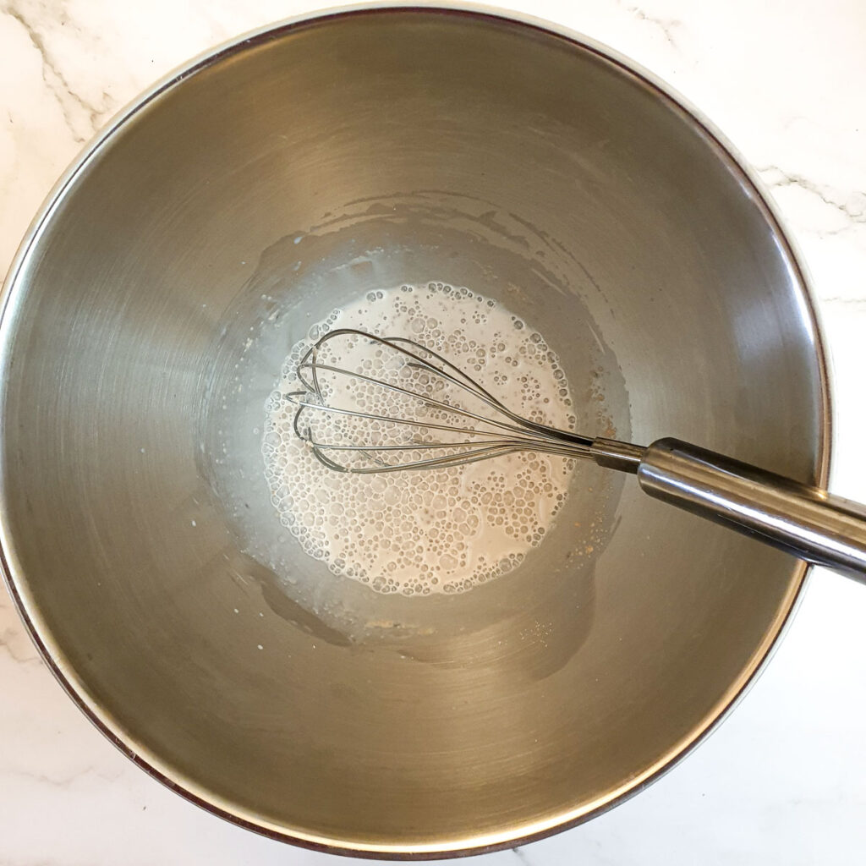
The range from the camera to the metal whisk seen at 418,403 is 36.9 centimeters.
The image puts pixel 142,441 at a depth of 31.8 centimeters.
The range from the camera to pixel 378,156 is 32.1 centimeters.
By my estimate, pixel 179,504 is 32.1 centimeters from the camera.
